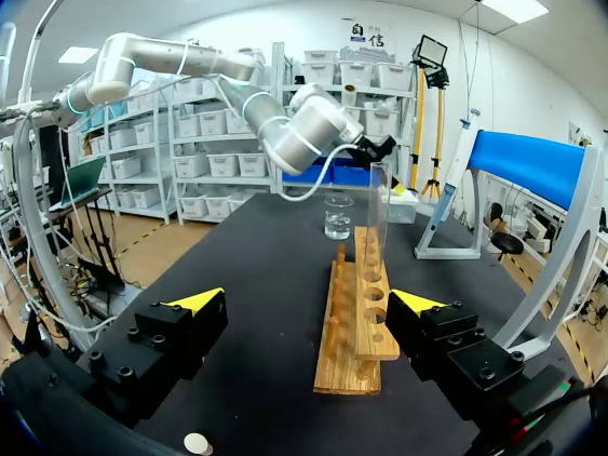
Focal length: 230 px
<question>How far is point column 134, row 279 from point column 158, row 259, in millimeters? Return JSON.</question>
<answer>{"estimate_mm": 322}</answer>
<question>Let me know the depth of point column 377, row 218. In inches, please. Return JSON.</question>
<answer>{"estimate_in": 8.5}</answer>
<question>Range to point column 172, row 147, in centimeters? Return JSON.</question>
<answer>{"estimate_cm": 200.4}</answer>
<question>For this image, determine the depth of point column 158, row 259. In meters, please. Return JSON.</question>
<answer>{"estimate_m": 1.713}</answer>
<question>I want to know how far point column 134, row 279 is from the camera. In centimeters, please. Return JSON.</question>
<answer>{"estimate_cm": 142.8}</answer>
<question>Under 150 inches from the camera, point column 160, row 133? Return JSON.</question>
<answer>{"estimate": true}</answer>
